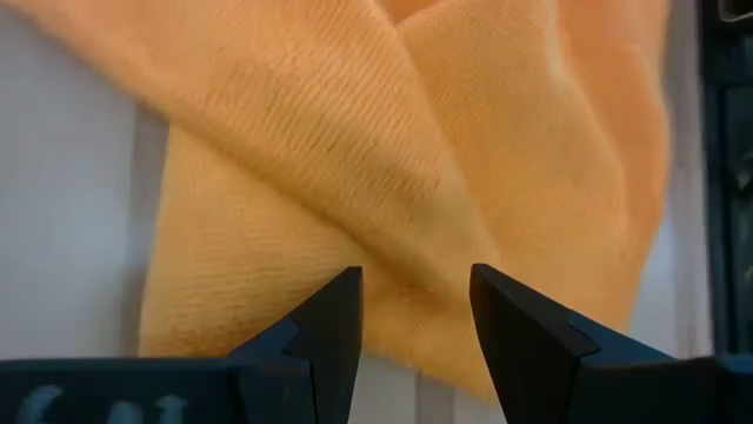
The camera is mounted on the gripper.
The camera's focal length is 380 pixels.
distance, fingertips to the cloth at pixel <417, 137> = 0.04 m
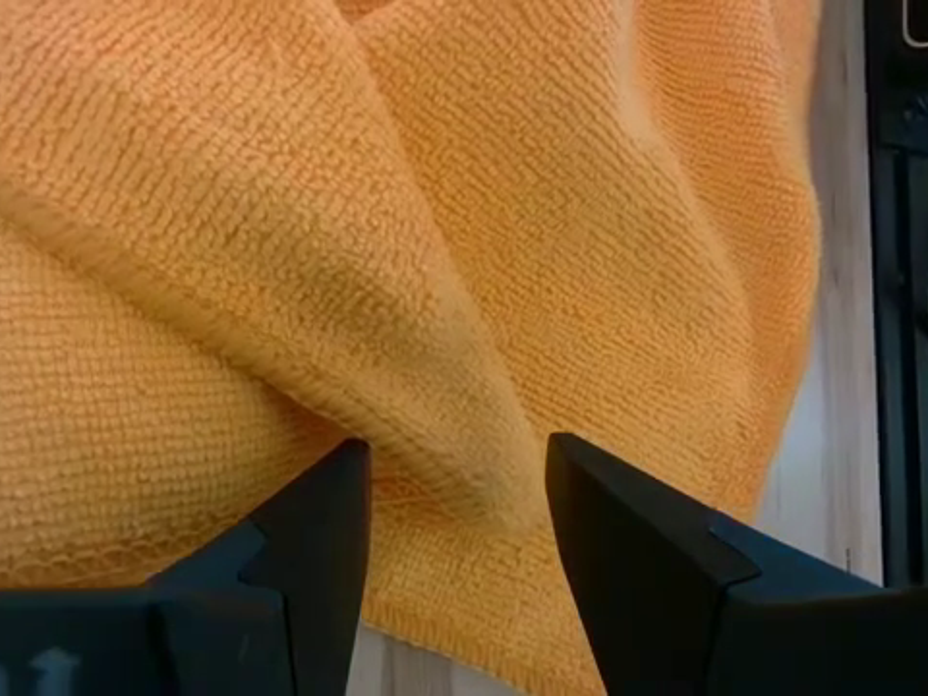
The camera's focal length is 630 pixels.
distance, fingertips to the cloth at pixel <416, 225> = 0.04 m
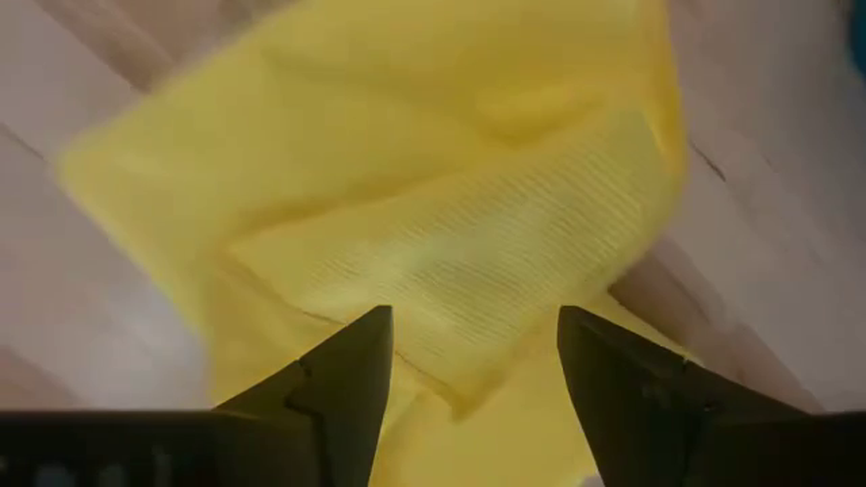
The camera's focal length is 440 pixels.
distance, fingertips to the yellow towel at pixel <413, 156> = 0.06 m
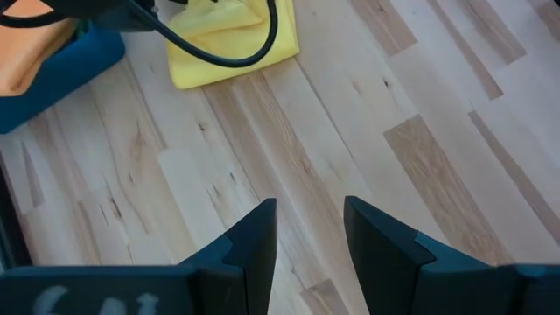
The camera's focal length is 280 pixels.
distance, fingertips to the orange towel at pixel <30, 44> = 0.41 m
